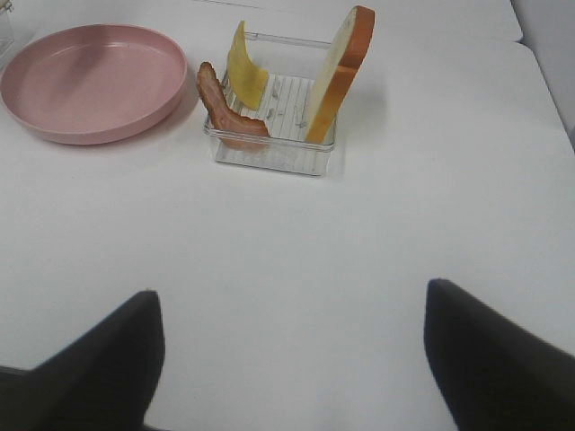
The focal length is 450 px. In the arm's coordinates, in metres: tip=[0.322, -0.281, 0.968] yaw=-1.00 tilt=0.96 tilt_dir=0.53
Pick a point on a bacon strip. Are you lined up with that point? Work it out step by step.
Bacon strip: at (225, 118)
Where the gripper would land if it went straight down: below the picture
Offset right in the picture ≈ -0.045 m
Offset up in the picture ≈ 0.285 m
Picture right, in the arm's axes = (cos(yaw), sin(yaw)) = (cos(-1.00), sin(-1.00)) = (0.540, -0.841)
Picture up, in the arm's axes = (-sin(yaw), cos(yaw)) = (0.841, 0.540)
Move = offset right × picture right + offset up × picture up = -0.045 × (0.540, -0.841) + 0.285 × (0.841, 0.540) = (0.215, 0.192) m
Goal = tip + move = (0.322, -0.281) + (0.215, 0.192) = (0.537, -0.089) m
Length of the move = √(0.215² + 0.192²) = 0.288 m
Lined up (within 0.02 m)? 0.288 ≥ 0.02, so no
